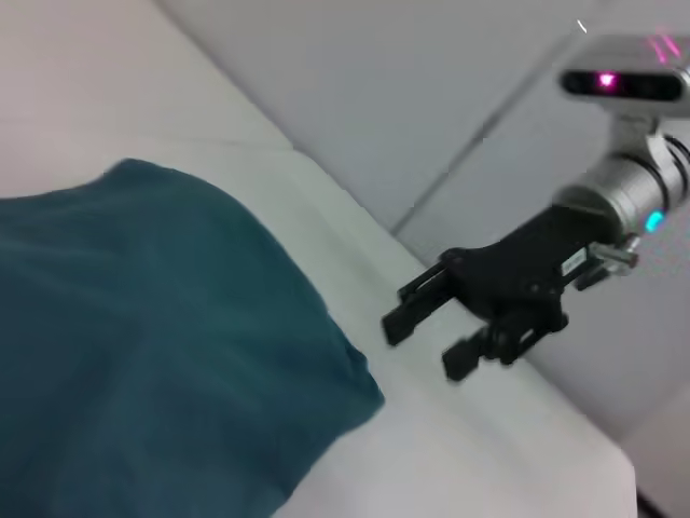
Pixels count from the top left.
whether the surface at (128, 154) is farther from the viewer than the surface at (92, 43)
no
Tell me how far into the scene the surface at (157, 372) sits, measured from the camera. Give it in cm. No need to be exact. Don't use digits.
twenty-eight centimetres
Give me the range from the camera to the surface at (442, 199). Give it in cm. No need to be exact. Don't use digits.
eighty-four centimetres
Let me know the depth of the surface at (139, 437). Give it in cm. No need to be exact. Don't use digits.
twenty-six centimetres
